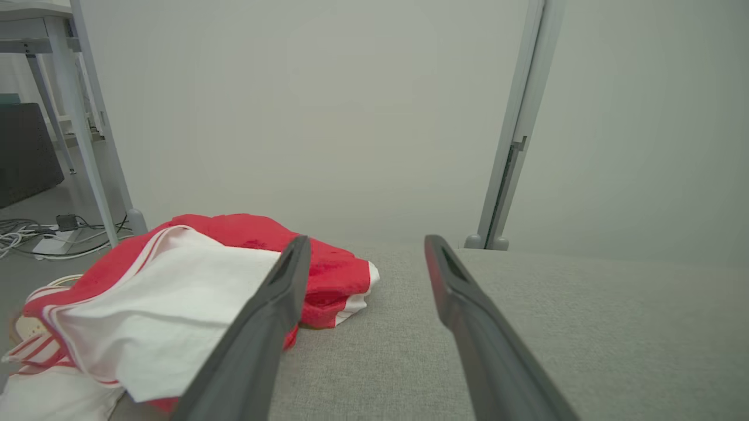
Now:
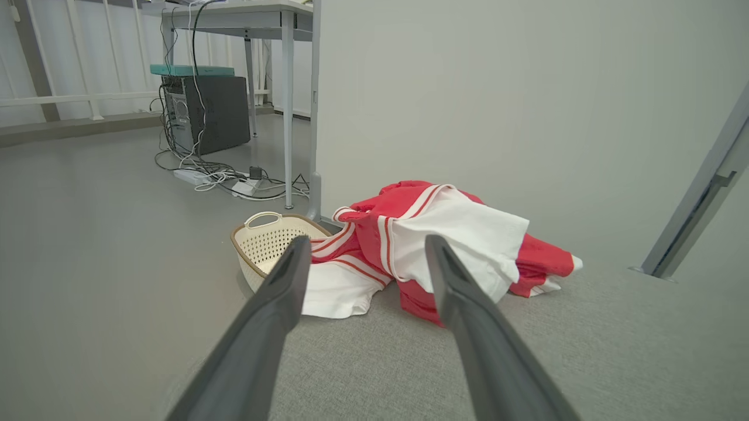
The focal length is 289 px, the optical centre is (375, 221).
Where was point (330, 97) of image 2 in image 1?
[123, 117]
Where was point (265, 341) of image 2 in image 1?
on the gripper
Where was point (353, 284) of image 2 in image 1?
[83, 395]
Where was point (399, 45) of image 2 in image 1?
[191, 46]
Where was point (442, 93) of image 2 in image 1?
[255, 97]
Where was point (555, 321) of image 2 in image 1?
[360, 351]
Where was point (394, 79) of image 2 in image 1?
[197, 87]
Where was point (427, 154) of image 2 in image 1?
[259, 166]
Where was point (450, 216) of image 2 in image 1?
[168, 275]
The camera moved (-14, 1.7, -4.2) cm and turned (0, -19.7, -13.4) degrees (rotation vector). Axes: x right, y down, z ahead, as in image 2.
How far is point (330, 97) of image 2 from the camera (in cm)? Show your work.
Match in image 1: (123, 117)
Lens distortion: too large to triangulate
Depth by eye: about 85.9 cm
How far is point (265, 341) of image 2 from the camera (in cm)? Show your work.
Match in image 1: it moves with the camera, so can't triangulate
Depth by eye: about 6.9 cm
